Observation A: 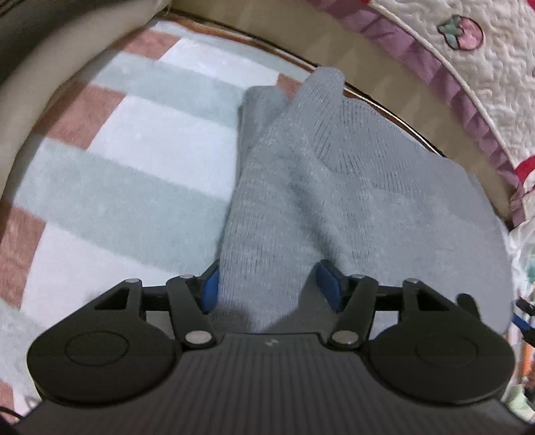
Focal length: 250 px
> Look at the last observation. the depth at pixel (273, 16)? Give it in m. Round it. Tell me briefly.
Somewhere near 0.28 meters.
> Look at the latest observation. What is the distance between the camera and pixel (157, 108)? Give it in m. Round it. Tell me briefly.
I'd estimate 0.20 meters.
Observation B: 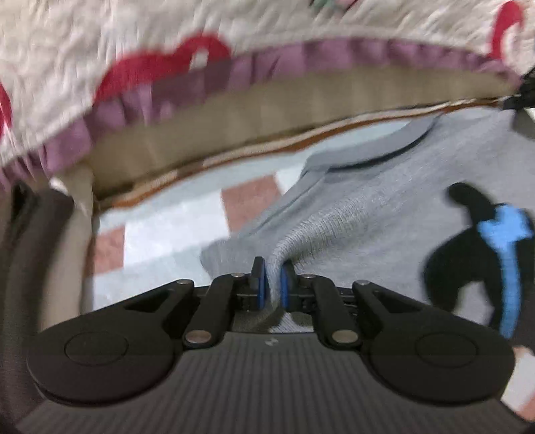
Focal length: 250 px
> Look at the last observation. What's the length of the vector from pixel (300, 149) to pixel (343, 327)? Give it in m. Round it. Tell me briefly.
The distance is about 0.29 meters.
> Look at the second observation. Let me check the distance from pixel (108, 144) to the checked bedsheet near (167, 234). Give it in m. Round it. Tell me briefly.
~0.16 meters
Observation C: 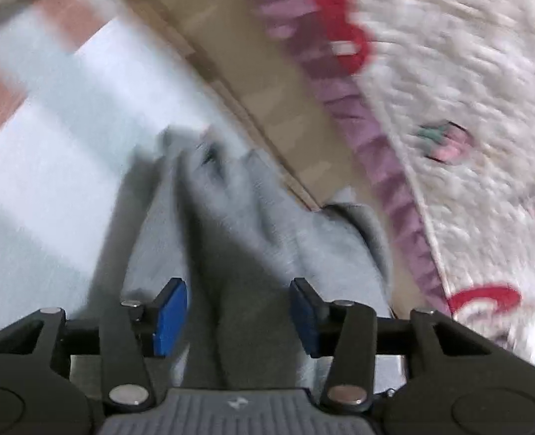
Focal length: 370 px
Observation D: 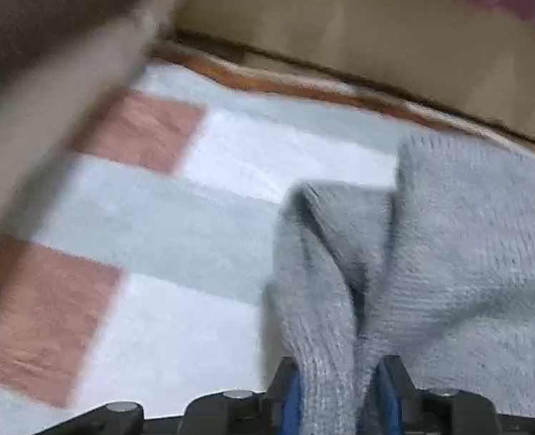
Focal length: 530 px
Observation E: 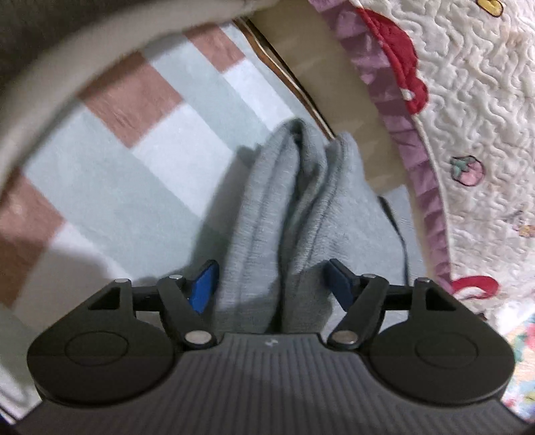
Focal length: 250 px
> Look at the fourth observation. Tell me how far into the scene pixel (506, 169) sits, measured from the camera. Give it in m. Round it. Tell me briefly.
About 0.19 meters from the camera.
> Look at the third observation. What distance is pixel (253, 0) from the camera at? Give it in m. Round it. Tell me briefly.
Its depth is about 0.32 meters.
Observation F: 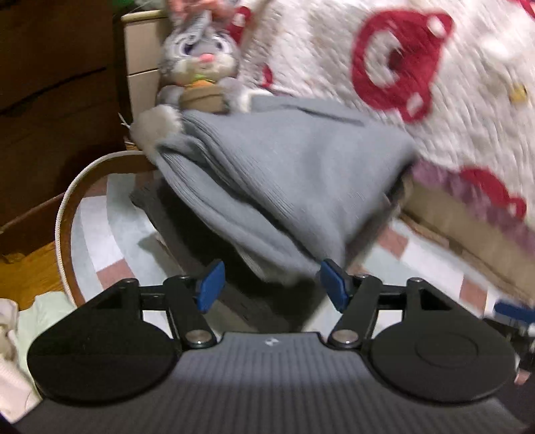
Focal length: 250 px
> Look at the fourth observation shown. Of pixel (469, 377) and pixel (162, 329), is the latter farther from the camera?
Yes
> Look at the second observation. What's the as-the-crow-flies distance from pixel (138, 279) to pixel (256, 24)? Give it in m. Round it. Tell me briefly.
~0.31 meters
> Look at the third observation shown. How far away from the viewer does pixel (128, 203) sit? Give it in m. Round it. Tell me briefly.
Estimated at 0.23 meters.
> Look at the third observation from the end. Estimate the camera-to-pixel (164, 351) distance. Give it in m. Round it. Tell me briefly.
That's 0.21 meters.
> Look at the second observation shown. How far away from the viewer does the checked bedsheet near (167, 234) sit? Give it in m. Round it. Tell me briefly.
Estimated at 0.27 meters.
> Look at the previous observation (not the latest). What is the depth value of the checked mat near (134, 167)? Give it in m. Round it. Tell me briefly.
Its depth is about 0.14 meters.
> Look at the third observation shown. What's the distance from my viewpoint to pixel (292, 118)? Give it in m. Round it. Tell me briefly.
Looks like 0.42 meters.
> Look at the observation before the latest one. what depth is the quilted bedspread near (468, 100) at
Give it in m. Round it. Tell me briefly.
Looks like 0.25 meters.
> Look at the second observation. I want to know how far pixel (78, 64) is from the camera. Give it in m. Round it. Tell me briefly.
0.19 meters or so.
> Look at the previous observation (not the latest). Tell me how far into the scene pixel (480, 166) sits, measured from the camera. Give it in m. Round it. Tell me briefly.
Looks like 0.31 meters.
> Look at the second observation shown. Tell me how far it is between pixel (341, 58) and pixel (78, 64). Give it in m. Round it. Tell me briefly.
It's about 0.33 meters.
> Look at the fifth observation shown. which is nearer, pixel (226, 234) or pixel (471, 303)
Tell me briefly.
Pixel (226, 234), it seems.
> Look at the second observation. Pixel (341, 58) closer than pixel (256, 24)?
No
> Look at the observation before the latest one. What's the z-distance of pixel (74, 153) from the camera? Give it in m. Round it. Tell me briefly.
0.11 meters from the camera.
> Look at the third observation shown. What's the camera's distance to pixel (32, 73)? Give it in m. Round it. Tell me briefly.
About 0.18 meters.
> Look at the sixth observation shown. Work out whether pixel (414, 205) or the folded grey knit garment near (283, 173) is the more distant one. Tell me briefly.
Pixel (414, 205), by depth.
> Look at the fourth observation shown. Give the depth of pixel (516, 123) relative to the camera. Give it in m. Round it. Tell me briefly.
Roughly 0.36 meters.
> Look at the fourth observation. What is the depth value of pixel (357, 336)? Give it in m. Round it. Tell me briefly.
0.15 meters or so.
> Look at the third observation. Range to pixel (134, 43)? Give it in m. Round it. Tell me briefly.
Looks like 0.28 meters.
